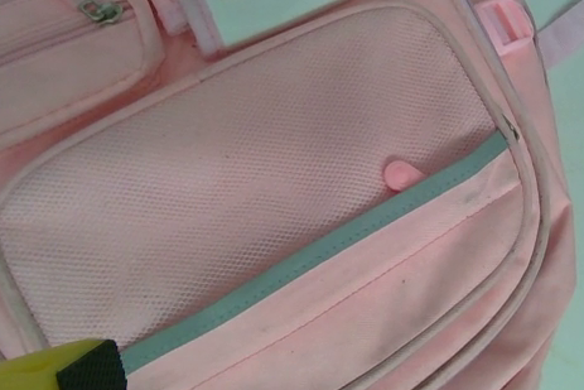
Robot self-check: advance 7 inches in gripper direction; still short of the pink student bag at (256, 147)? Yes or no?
no
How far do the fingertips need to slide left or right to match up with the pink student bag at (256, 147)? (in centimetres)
Close to 4.7 centimetres to the left.
